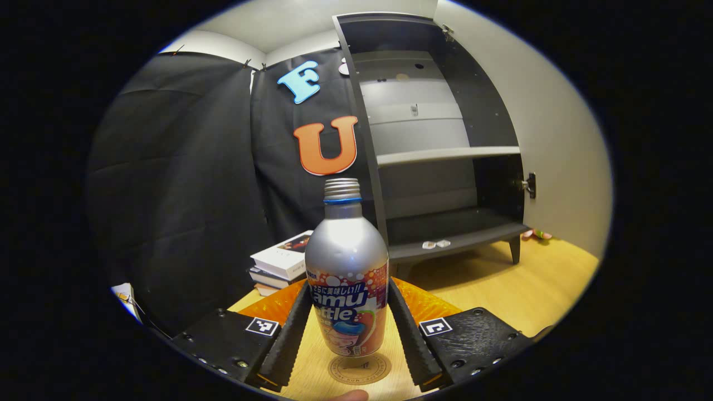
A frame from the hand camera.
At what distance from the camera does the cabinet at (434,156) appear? 270 millimetres.
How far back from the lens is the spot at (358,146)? 721 millimetres.
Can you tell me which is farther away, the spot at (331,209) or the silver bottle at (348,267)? The spot at (331,209).
